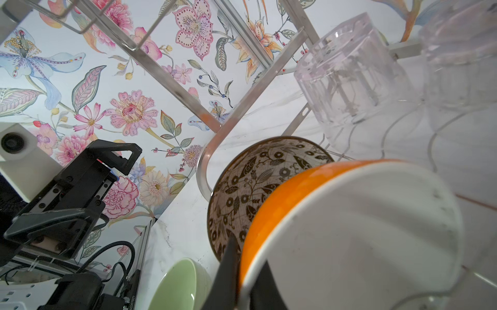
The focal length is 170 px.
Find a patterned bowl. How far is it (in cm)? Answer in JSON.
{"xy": [278, 157], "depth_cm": 17.1}
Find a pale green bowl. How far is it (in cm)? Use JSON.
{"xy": [183, 288], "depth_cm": 25.8}
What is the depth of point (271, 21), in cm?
52.9
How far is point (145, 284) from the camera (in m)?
0.430
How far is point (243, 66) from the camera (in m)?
0.684
